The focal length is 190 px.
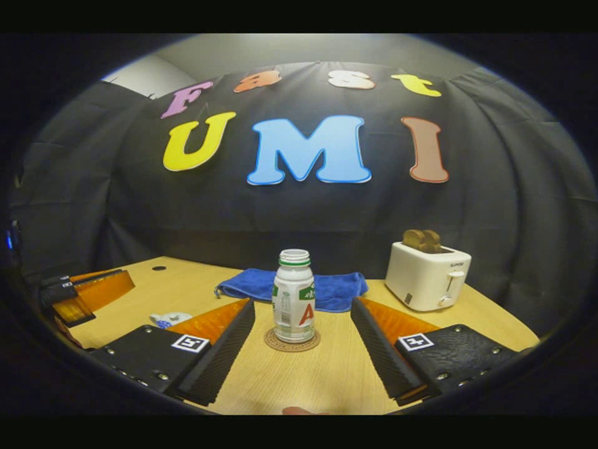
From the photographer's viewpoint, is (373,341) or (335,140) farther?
(335,140)

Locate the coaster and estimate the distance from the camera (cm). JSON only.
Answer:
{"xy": [292, 348], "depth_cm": 22.4}

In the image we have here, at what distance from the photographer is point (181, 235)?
64.9 centimetres

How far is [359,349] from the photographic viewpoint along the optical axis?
0.21 metres

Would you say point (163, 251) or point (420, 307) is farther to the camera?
point (163, 251)

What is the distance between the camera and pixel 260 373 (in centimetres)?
15.9

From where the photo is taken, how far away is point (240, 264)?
0.62 m

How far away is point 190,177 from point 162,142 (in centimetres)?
24.3

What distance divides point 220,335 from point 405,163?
1.899 feet

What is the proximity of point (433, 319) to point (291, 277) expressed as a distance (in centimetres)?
33.7

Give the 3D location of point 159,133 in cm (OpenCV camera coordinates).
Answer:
(-56.3, -45.1, 49.7)

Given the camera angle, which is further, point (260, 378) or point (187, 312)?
point (187, 312)

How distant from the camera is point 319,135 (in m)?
0.49

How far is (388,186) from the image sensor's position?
0.48 metres

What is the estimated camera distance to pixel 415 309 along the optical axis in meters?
0.30

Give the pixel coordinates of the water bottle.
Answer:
(294, 296)

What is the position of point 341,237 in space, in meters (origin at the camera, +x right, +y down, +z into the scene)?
(0.122, 0.040, 0.537)

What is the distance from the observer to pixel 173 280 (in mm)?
425

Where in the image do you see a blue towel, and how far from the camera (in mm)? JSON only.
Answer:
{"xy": [327, 288], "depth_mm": 435}

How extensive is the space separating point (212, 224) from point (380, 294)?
23.19 inches
